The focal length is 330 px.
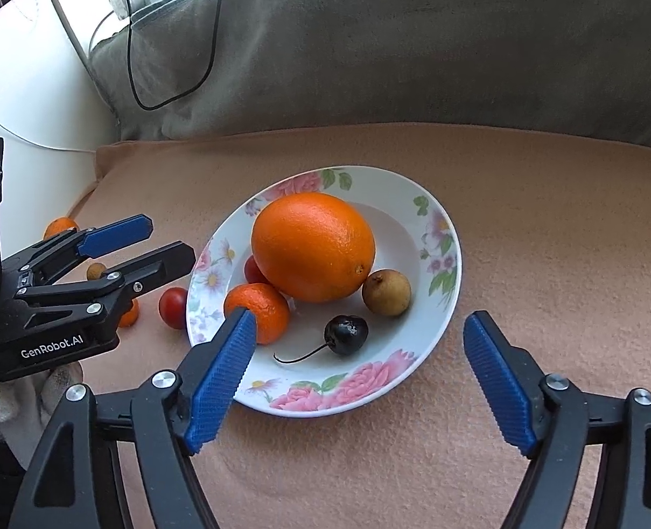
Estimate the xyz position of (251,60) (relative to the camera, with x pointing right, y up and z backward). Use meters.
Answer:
(-0.071, 0.179, -0.252)

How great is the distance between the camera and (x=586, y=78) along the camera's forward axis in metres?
0.160

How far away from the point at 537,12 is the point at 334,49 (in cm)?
15.8

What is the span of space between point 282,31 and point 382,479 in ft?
1.028

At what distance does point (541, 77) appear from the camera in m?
0.180

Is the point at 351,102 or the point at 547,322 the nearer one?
the point at 547,322

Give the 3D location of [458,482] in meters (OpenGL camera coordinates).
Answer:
(0.062, -0.111, -0.129)

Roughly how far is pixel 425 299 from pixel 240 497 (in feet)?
0.523

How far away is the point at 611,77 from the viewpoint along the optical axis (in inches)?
5.74

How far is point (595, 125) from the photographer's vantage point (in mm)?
188

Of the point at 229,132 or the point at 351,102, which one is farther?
the point at 229,132

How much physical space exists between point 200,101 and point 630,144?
17.64 inches

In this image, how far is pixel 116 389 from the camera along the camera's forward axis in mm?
224

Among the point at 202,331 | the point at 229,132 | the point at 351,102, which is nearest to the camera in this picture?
the point at 202,331

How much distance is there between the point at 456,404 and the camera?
15.4 cm

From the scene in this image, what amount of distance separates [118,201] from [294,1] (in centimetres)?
36.1

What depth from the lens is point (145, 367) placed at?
230mm

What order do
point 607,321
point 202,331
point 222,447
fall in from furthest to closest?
point 202,331 > point 222,447 > point 607,321

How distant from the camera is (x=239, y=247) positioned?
0.245 metres

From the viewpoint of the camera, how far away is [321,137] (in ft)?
1.004

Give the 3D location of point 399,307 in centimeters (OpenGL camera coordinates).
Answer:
(4.0, -2.4, -17.7)

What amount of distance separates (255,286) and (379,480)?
0.421 feet

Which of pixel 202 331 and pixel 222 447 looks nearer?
pixel 222 447
